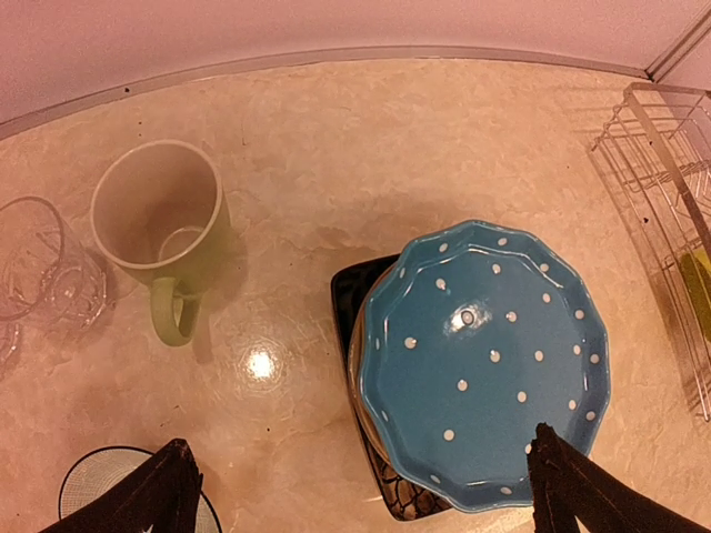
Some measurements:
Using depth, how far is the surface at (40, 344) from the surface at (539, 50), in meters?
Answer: Around 0.703 meters, point to point.
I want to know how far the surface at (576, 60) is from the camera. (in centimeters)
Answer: I'd estimate 49.9 centimeters.
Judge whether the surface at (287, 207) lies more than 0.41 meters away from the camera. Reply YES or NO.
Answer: NO
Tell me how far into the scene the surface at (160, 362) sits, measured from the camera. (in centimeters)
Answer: 26.2 centimeters or so.
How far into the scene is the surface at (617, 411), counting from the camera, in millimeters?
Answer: It's 310 millimeters away.
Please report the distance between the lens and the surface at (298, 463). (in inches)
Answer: Approximately 10.1 inches.
